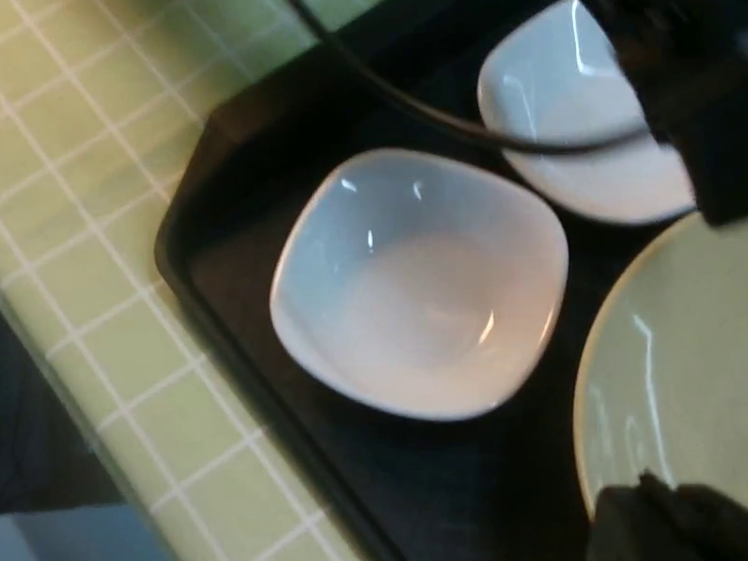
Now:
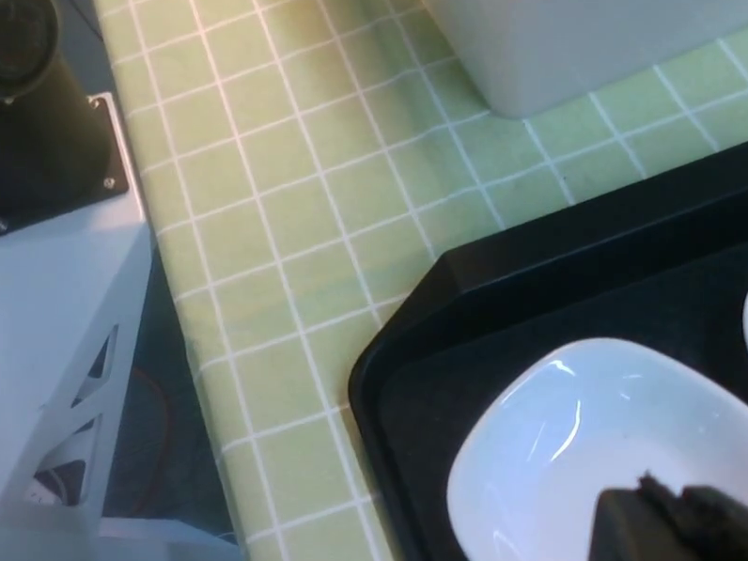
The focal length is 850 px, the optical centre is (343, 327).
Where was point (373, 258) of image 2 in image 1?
[145, 142]
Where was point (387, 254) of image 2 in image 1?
[157, 134]
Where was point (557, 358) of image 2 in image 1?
[337, 178]
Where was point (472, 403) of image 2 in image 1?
[274, 246]
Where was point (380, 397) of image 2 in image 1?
[187, 264]
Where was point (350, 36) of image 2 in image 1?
out of view
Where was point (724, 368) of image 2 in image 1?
[478, 156]
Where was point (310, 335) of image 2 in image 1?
[104, 228]
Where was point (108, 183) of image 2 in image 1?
out of view
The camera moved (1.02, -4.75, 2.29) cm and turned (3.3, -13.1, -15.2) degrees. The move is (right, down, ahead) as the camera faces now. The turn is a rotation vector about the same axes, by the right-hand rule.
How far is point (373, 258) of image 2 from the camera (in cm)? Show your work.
Same point in image 1: (145, 142)
Lens distortion: small
Without the rotation = (145, 142) rotated by (-3.3, 13.1, 15.2) degrees = (389, 177)
Parallax in y = 177 − 258 = -81 px
Pixels from centre = 177 − 327 = -150 px
Depth = (focal length × move down − pixels from centre × move ahead) ÷ parallax = (850 × (-4.75) − (-150) × 2.29) ÷ (-81) = (-4037.5 − (-343.5)) ÷ (-81) = -3694 ÷ (-81) = 45.6 cm
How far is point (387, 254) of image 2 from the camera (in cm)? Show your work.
Same point in image 1: (157, 134)
Lens distortion: small
Without the rotation = (157, 134) rotated by (-3.3, 13.1, 15.2) degrees = (402, 172)
Parallax in y = 172 − 254 = -82 px
Pixels from centre = 172 − 327 = -155 px
Depth = (focal length × move down − pixels from centre × move ahead) ÷ parallax = (850 × (-4.75) − (-155) × 2.29) ÷ (-82) = (-4037.5 − (-354.95)) ÷ (-82) = -3682.55 ÷ (-82) = 44.9 cm
